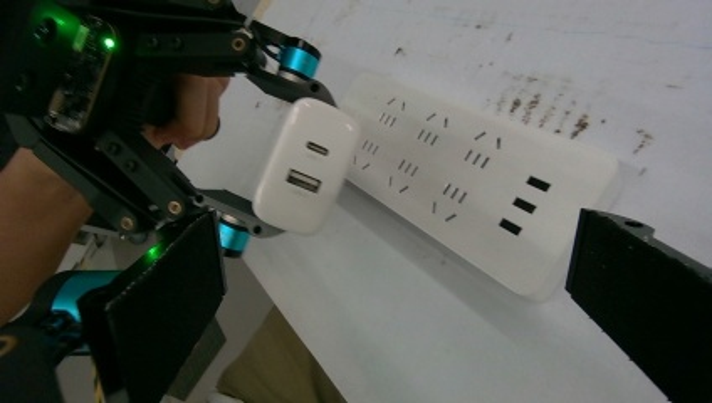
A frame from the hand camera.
Query: please estimate depth for point (279, 272)
Measure in cm. Tell me briefly.
Result: Looks like 33.9 centimetres.
Query: Depth difference? point (462, 136) vs. point (135, 195). Measure in cm. Tell me briefly.
Result: Roughly 8.4 centimetres.
Query: Quick one: depth of point (672, 271), in cm? Tell me briefly.
Result: Approximately 6.7 centimetres.
Query: Could you check which is nearer to the camera, point (172, 104) or point (439, 291)? Tell me briefly.
Result: Point (172, 104).
Query: Please estimate how far point (439, 291) lies from point (672, 271). Measure in cm. Tell me briefly.
Result: Around 18.2 centimetres, point to point.
